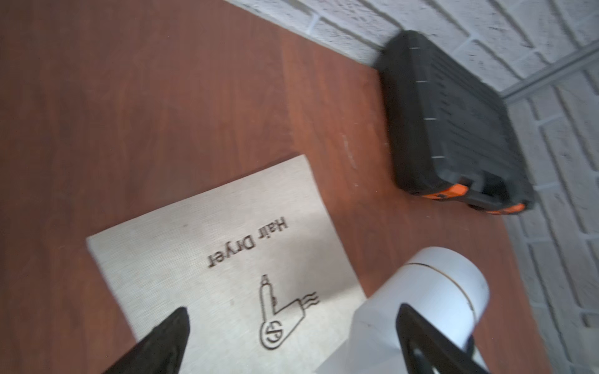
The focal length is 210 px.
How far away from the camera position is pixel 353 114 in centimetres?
34.5

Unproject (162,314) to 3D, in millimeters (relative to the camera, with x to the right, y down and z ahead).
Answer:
(-106, 92, 167)

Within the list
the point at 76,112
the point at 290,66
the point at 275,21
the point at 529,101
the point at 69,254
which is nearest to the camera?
the point at 69,254

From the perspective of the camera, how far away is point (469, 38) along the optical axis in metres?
0.411

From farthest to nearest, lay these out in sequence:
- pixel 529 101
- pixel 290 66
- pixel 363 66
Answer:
pixel 529 101 → pixel 363 66 → pixel 290 66

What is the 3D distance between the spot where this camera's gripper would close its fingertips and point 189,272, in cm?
12.8

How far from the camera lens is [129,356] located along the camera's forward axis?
66mm

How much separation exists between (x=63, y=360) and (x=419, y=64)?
0.504 metres

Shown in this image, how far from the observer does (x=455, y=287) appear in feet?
0.528

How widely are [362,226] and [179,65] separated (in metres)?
0.288

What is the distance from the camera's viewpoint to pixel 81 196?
0.163 metres

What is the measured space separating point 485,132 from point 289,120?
384 mm

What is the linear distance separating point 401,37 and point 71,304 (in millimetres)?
523

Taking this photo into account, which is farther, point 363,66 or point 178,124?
point 363,66

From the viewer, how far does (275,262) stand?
220 mm

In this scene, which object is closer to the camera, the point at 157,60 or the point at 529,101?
the point at 157,60

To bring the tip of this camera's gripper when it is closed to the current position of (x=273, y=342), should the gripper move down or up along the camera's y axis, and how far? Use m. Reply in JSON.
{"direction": "down", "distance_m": 0.084}

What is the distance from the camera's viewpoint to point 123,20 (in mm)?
214

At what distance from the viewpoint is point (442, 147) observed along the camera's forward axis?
0.300m

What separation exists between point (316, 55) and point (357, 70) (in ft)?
0.297

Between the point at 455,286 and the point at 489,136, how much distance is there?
38.4 cm

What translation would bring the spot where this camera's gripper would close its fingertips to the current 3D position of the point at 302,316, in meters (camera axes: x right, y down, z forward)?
(0.007, 0.071, 0.123)

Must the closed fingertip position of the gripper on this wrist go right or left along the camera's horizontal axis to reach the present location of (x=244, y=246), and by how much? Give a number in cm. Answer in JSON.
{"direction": "left", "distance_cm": 5.2}

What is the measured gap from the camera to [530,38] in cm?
42.8

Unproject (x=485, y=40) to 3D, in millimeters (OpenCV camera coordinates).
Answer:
(380, -285, 420)

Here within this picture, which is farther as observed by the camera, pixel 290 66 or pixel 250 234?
pixel 290 66

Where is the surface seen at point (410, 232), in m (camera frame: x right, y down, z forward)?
(0.185, 0.061, 0.336)
